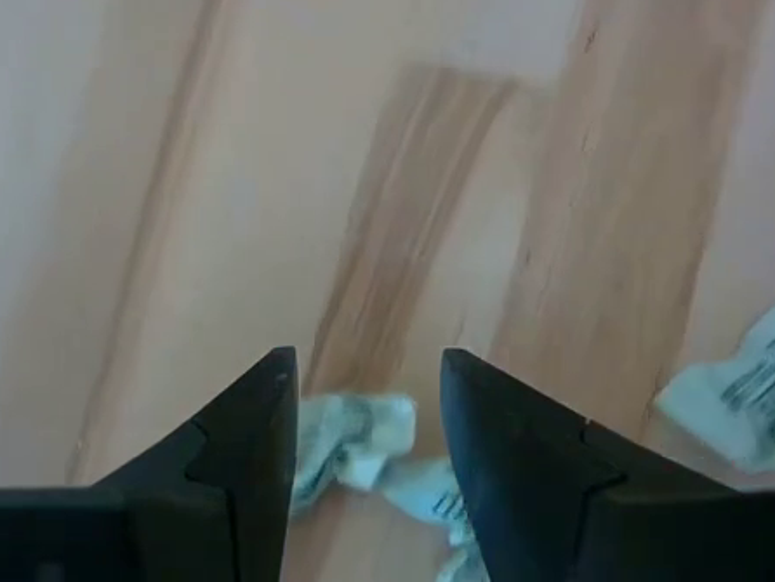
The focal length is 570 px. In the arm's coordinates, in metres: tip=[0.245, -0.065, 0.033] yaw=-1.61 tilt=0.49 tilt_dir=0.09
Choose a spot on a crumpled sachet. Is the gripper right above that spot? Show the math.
Crumpled sachet: at (350, 449)
Spot straight below the gripper: (368, 368)
Error right in the picture ~ -0.004 m
Error up in the picture ~ -0.019 m
Picture right, in the arm's axes = (cos(yaw), sin(yaw)) = (cos(-1.61), sin(-1.61)) = (-0.039, -0.999)
Picture up, in the arm's axes = (-sin(yaw), cos(yaw)) = (0.999, -0.039)
Move = error right * picture right + error up * picture up = -0.004 * (-0.039, -0.999) + (-0.019) * (0.999, -0.039) = (-0.019, 0.005) m
Target = tip + move = (0.245, -0.065) + (-0.019, 0.005) = (0.226, -0.060) m
Distance to move = sqrt((-0.019)**2 + 0.005**2) = 0.01965 m
Lined up (within 0.02 m)? 0.01965 < 0.02, so yes
